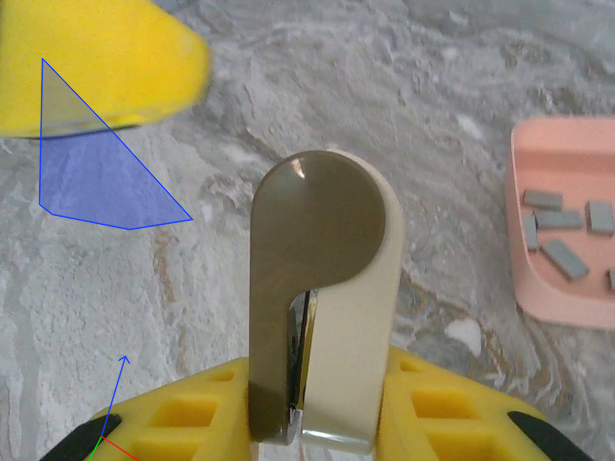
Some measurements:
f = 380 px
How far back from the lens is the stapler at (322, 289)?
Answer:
7.2 cm
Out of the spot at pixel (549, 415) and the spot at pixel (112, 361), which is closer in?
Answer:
The spot at pixel (549, 415)
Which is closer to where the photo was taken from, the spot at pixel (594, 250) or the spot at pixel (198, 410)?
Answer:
The spot at pixel (198, 410)
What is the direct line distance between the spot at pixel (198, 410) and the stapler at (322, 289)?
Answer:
3.4 cm
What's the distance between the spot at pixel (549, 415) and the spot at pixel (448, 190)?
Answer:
15.2 cm
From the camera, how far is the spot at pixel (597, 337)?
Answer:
20.2 cm
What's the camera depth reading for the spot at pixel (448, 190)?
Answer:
27.4 cm
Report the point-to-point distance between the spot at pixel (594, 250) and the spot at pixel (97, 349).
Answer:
31.8 cm
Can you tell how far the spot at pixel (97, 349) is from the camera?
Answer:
23.9 cm
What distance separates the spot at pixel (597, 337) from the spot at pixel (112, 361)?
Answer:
28.2 cm
